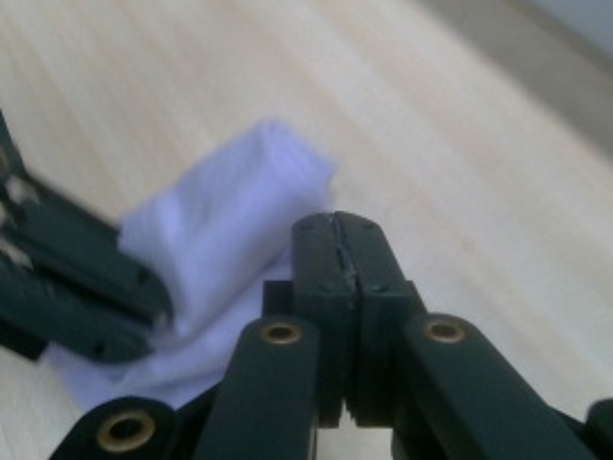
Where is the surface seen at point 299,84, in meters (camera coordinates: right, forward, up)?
(-0.003, 0.180, 0.054)

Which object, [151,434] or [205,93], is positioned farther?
[205,93]

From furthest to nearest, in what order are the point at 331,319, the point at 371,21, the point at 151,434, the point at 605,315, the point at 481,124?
the point at 371,21 > the point at 481,124 > the point at 605,315 > the point at 331,319 > the point at 151,434

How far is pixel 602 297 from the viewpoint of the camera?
14.5 centimetres

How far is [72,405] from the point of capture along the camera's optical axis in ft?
0.456

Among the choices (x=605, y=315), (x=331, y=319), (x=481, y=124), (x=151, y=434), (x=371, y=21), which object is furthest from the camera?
(x=371, y=21)

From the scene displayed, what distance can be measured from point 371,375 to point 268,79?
0.134 meters

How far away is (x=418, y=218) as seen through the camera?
0.157m

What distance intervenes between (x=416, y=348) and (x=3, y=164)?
0.086m

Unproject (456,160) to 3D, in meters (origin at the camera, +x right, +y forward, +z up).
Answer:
(0.050, 0.165, 0.023)

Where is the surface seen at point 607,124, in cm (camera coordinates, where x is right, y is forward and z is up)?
(10.1, 16.7, 3.6)

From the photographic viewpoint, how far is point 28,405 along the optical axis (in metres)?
0.139

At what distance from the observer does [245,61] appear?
18.6 cm

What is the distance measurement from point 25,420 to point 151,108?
0.111 m

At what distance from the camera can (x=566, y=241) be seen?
0.152m

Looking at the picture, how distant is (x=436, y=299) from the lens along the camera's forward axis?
14.7cm

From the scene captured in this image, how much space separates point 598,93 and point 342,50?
9.1 cm

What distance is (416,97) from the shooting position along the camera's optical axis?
0.175 m

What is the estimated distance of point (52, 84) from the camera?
0.610 ft

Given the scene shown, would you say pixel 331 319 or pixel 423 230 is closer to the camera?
pixel 331 319

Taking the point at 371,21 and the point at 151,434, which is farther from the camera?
the point at 371,21

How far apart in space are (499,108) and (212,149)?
0.334ft

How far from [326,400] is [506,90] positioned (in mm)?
142
